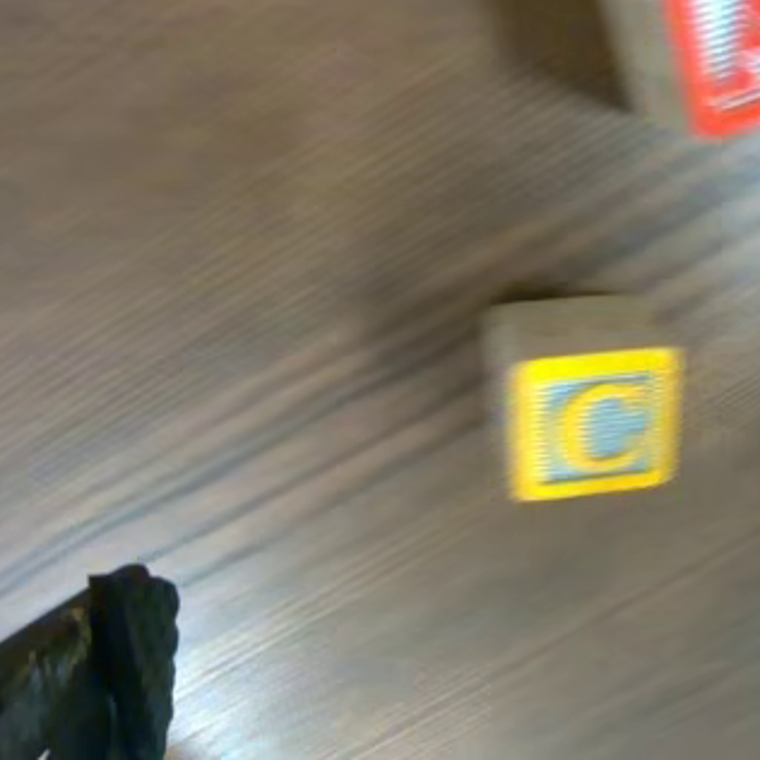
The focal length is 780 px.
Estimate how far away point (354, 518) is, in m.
0.18
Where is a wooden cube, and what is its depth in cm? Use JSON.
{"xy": [583, 361], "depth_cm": 14.4}
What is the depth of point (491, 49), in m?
0.15
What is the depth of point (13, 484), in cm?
16.6
